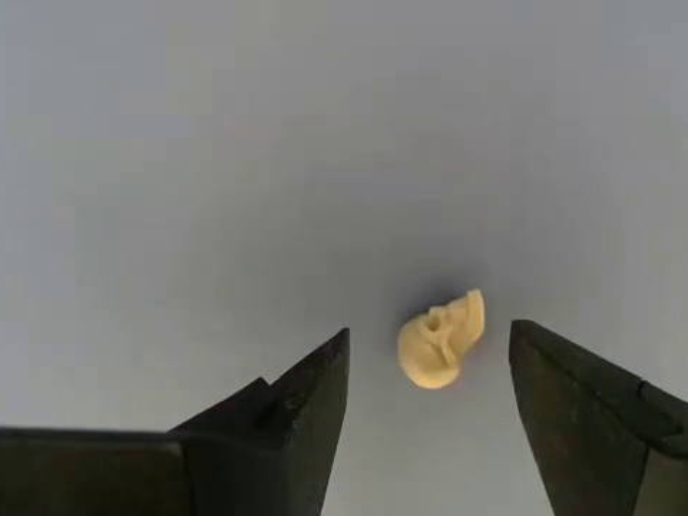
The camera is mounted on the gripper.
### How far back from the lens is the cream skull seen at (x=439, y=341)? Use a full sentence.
The estimated depth of the cream skull seen at (x=439, y=341) from the camera is 101 mm.

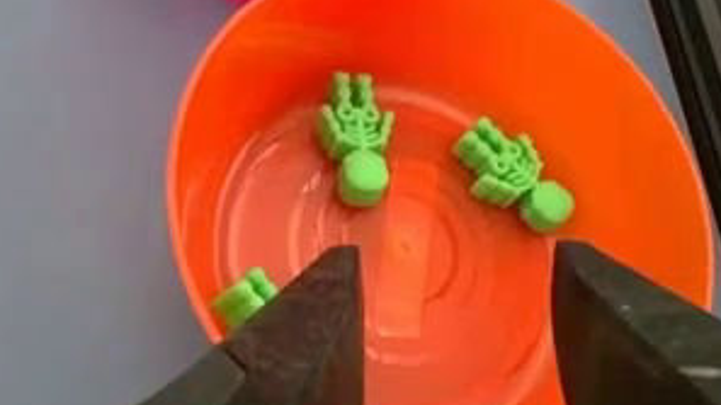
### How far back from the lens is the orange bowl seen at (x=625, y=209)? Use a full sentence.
The estimated depth of the orange bowl seen at (x=625, y=209) from the camera is 193 mm.

